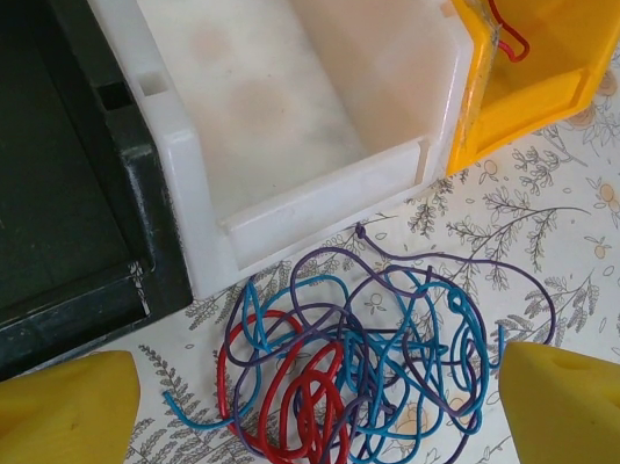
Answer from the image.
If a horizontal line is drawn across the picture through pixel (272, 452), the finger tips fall above it.
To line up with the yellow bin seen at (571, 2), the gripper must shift right.
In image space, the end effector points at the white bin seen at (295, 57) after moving up.
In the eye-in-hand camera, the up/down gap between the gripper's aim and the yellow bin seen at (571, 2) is 0.064 m up.
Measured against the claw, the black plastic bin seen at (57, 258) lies left.
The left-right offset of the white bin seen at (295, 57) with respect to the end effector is 0.009 m to the left.
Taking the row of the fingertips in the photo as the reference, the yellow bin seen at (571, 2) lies above it.
